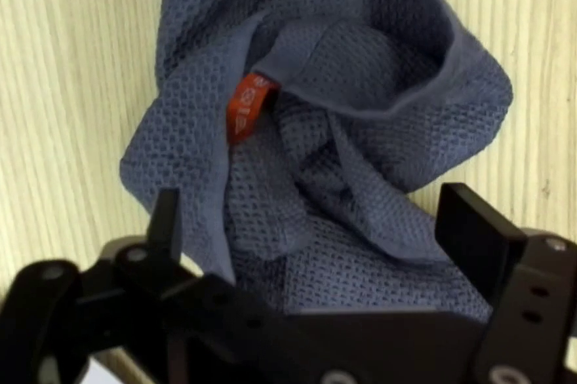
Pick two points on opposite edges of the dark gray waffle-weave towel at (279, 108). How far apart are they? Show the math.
Physical size ≈ 15.9 cm
Opposite edges: (159, 95), (495, 133)
Size in the image = √((495 - 159)² + (133 - 95)²) = 338 px
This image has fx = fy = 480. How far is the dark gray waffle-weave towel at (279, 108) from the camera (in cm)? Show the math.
Depth = focal length × physical size / size in the image = 480 × 15.9 / 338 = 22.6 cm
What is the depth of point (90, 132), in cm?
26.3
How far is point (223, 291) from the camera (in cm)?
9.2
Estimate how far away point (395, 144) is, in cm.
23.4
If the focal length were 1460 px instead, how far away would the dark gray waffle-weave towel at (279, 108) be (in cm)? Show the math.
Depth = focal length × physical size / size in the image = 1460 × 15.9 / 338 = 68.7 cm
